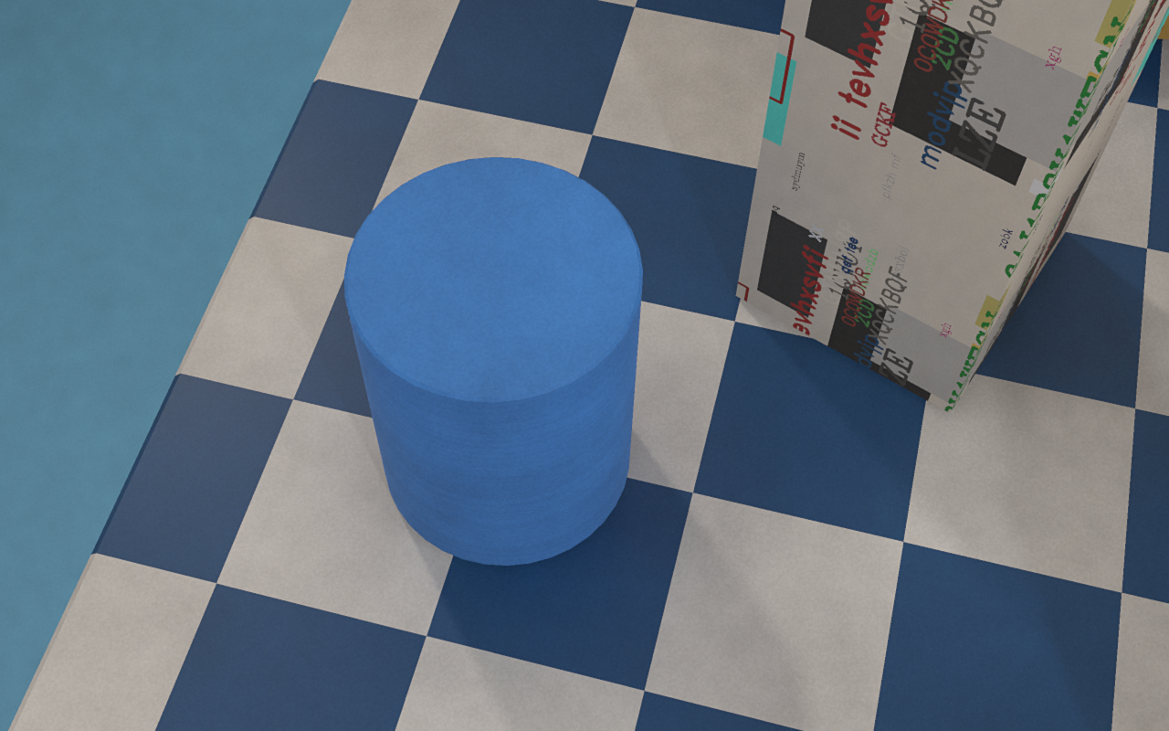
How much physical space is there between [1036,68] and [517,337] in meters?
0.113

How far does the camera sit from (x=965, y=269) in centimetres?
33.8

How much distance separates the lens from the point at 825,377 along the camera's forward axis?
1.279 feet

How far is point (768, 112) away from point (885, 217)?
3.6 centimetres

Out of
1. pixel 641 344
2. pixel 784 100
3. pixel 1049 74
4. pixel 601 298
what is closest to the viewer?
pixel 1049 74

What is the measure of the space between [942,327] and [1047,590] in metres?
0.068

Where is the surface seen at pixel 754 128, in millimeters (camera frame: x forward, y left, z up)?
(434, -50, 69)

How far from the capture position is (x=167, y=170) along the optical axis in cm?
156.3

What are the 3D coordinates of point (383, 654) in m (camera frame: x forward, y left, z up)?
(0.349, 0.047, -0.068)

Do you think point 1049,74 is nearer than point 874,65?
Yes

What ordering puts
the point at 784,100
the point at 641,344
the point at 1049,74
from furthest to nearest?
the point at 641,344
the point at 784,100
the point at 1049,74

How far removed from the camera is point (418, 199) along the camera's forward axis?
31.9cm

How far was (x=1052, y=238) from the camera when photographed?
15.11 inches

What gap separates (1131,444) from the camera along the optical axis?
380mm

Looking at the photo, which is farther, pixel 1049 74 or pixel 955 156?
pixel 955 156

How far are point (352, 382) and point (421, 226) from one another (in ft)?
0.277

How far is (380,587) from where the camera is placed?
35.8 cm

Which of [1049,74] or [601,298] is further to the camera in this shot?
[601,298]

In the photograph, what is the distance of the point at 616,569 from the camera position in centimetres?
36.1

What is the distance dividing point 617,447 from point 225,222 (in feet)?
4.119

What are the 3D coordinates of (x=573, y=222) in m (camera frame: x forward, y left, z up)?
(0.316, 0.002, 0.030)

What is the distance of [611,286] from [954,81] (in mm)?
80

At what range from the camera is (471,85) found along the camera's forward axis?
1.450 feet
